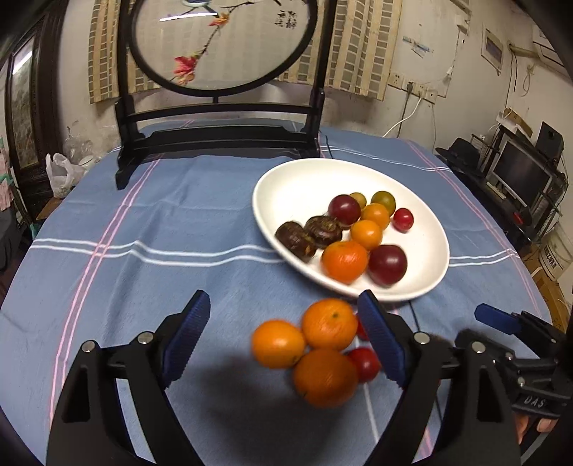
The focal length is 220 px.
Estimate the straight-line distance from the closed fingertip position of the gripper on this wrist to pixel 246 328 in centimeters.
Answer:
6.2

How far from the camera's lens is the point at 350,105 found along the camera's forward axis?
921 mm

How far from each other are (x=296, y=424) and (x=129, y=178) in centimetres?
41.1

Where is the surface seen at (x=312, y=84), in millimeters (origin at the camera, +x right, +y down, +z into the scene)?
(124, -656, 781)

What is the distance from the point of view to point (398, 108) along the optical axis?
909 millimetres

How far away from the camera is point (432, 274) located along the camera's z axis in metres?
0.197

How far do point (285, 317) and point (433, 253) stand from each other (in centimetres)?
20.1

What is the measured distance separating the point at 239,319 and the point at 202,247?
0.299 ft

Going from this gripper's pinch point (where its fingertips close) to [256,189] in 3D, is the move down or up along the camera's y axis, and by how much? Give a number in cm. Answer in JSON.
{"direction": "up", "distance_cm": 8.8}

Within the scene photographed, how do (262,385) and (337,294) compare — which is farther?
(337,294)

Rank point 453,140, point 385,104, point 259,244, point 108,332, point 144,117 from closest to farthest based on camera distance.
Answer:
point 108,332 < point 259,244 < point 144,117 < point 385,104 < point 453,140

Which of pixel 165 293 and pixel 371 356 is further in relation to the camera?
pixel 165 293

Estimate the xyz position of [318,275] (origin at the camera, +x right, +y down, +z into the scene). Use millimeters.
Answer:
(28, 31, 170)

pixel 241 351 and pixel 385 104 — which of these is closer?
pixel 241 351

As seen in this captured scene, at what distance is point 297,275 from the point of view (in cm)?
21.2

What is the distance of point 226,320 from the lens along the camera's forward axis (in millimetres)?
169

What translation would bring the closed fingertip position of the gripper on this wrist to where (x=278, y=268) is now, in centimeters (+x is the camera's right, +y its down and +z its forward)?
(-0.4, -0.3, 8.5)

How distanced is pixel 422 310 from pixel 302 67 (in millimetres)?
938

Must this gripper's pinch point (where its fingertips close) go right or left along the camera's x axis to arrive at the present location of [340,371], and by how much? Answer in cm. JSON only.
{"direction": "right", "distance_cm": 3.6}

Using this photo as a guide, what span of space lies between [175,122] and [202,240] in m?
0.477

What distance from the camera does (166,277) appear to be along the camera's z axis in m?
0.189

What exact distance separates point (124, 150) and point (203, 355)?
35.3cm

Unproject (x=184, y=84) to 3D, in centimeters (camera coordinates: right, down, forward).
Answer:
(-15.7, -24.1, 26.2)

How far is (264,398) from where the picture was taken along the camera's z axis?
0.128m

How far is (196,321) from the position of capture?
94 millimetres

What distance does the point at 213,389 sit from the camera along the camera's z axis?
0.127 metres

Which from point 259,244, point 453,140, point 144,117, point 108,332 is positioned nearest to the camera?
point 108,332
